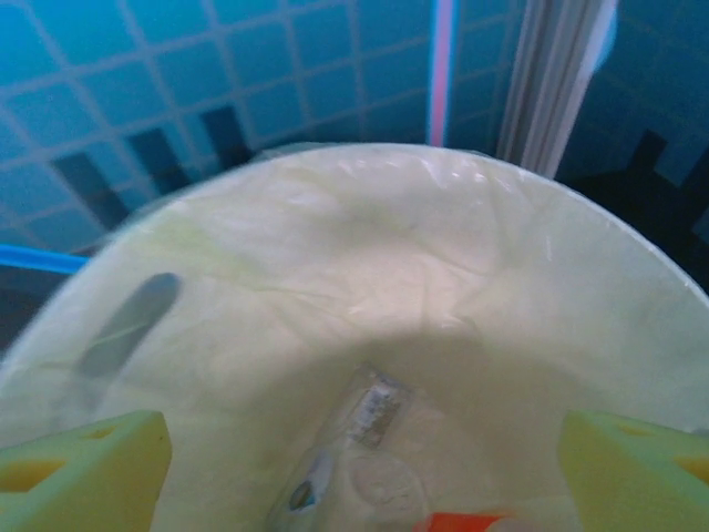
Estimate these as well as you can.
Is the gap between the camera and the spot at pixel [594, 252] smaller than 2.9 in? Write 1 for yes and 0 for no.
0

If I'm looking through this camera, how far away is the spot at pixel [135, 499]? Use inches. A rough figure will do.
Somewhere near 3 in.

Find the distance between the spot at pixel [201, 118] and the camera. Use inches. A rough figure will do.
It's 10 in away.

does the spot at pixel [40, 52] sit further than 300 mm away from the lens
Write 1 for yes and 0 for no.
0

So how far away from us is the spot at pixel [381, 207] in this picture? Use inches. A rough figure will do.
About 10 in from the camera.

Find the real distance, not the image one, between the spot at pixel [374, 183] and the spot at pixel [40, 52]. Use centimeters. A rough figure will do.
17 cm

